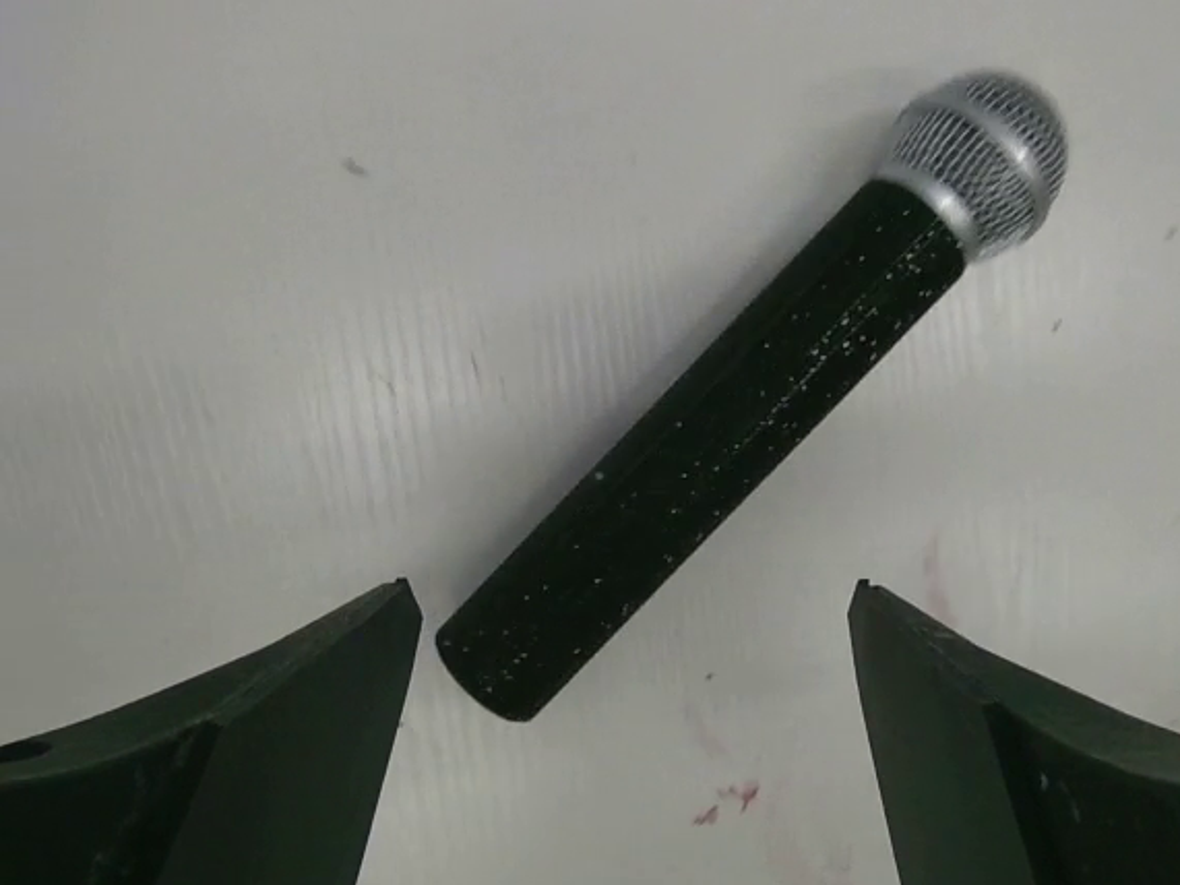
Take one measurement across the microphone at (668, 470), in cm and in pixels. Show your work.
True span ≈ 23.4 cm
Endpoints: (458, 681), (1044, 95)
Apparent span = √((1044 − 458)² + (681 − 95)²) = 829 px
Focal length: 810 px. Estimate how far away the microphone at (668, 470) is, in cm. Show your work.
Depth = focal length × true span / apparent span = 810 × 23.4 / 829 = 22.9 cm
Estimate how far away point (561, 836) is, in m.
0.274
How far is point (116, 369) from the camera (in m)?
0.231
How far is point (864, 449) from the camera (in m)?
0.272
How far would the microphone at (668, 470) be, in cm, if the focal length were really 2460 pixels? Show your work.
Depth = focal length × true span / apparent span = 2460 × 23.4 / 829 = 69.4 cm
